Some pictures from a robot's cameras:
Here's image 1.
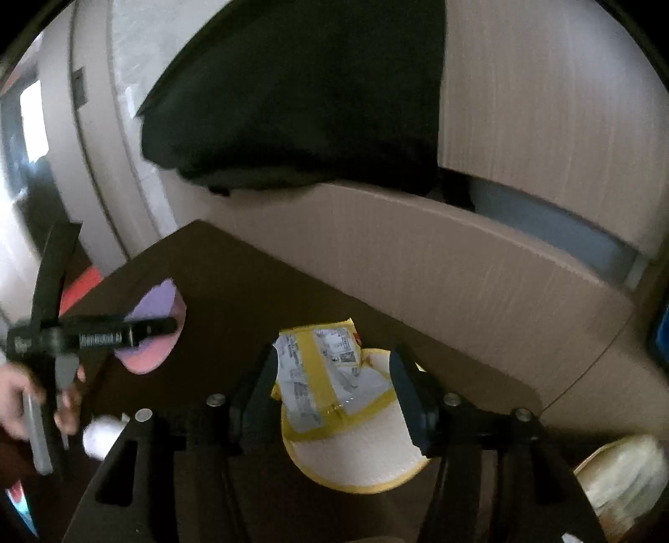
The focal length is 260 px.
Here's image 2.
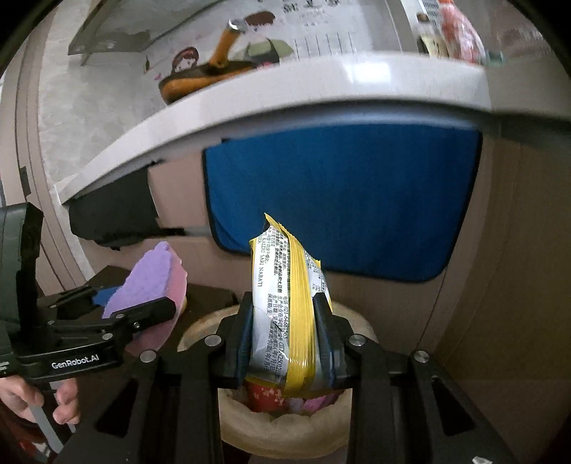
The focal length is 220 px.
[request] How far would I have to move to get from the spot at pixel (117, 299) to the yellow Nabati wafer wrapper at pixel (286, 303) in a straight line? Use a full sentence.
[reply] The spot at pixel (117, 299) and the yellow Nabati wafer wrapper at pixel (286, 303) are 6.1 in apart.
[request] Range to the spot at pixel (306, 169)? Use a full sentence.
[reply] The estimated depth of the spot at pixel (306, 169) from the camera is 10.1 in.
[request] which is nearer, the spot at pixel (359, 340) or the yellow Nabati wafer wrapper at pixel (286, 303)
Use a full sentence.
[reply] Of the spot at pixel (359, 340) and the yellow Nabati wafer wrapper at pixel (286, 303), the one in front from the camera's view is the spot at pixel (359, 340).
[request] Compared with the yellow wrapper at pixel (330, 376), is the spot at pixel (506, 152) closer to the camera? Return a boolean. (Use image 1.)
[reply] true
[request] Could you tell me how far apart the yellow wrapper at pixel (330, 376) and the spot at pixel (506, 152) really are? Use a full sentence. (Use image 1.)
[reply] The segment joining the yellow wrapper at pixel (330, 376) and the spot at pixel (506, 152) has a length of 6.7 in.
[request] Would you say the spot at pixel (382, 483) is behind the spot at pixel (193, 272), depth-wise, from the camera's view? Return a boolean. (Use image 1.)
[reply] false
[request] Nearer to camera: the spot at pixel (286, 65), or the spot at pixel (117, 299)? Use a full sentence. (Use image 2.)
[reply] Measured from the camera, the closer of the spot at pixel (286, 65) and the spot at pixel (117, 299) is the spot at pixel (117, 299).
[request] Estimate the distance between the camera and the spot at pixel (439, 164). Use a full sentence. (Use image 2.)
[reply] From where the picture was taken, the spot at pixel (439, 164) is about 7.7 in away.
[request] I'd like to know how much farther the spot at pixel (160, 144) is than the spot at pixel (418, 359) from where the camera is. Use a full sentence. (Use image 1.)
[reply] Seen from the camera, the spot at pixel (160, 144) lies further off than the spot at pixel (418, 359) by about 5.9 in.
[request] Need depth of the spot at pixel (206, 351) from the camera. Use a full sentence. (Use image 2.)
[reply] From the lens, the spot at pixel (206, 351) is about 2.8 in away.
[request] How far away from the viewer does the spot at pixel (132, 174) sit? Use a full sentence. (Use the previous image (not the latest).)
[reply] From where the picture was taken, the spot at pixel (132, 174) is about 20.8 in away.
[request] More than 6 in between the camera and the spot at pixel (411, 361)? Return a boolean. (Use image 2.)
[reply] false
